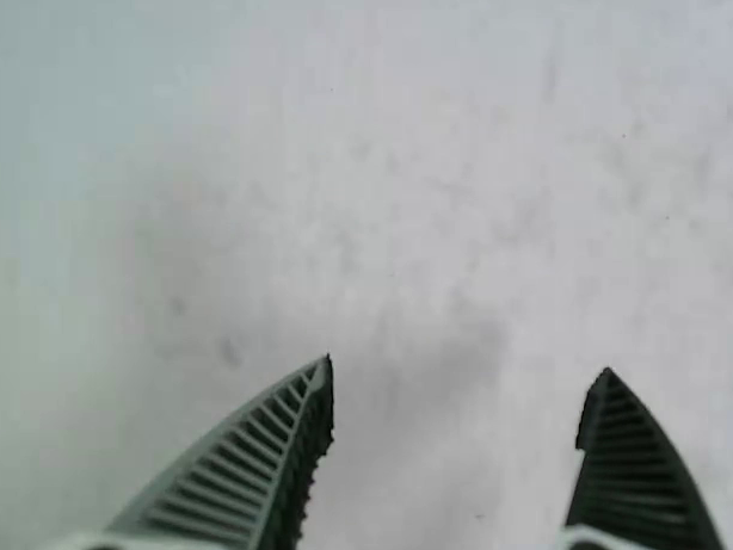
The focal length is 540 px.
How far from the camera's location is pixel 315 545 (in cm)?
15.9

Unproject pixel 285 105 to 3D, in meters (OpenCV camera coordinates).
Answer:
(-0.030, -0.064, 0.204)

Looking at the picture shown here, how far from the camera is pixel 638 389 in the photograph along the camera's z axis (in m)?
0.151

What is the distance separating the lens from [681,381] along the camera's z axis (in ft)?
0.488

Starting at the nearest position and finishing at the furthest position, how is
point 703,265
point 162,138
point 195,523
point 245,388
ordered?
point 195,523 → point 703,265 → point 245,388 → point 162,138

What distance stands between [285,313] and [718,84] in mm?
156

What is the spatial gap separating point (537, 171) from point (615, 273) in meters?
0.041

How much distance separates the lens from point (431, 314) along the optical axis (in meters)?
0.169

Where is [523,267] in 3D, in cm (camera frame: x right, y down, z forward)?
(4.8, -0.2, 16.7)

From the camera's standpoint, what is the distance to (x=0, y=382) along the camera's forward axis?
19.9cm

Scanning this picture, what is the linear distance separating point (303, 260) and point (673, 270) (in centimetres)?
11.4

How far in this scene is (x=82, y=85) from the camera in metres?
0.228

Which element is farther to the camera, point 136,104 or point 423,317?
point 136,104

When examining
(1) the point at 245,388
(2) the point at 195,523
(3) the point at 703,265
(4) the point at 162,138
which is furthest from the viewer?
(4) the point at 162,138

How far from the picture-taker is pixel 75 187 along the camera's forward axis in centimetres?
21.5

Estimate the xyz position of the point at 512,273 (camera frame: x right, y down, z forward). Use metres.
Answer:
(0.045, 0.000, 0.167)

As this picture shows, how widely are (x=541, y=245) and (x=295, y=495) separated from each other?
11.1 cm

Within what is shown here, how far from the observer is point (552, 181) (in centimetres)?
17.3

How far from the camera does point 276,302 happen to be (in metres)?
0.183

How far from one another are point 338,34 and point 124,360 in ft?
0.474

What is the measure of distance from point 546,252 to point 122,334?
148 mm

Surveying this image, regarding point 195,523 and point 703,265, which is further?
point 703,265

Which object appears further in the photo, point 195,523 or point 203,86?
point 203,86
